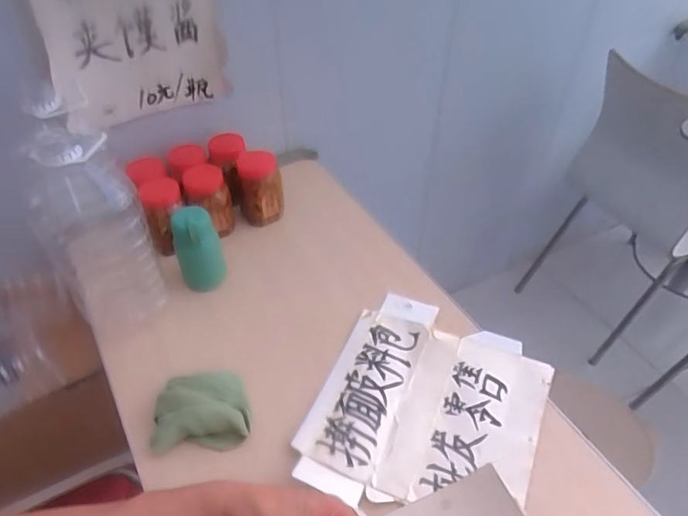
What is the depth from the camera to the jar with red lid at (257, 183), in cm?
99.4
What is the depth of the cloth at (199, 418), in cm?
74.2
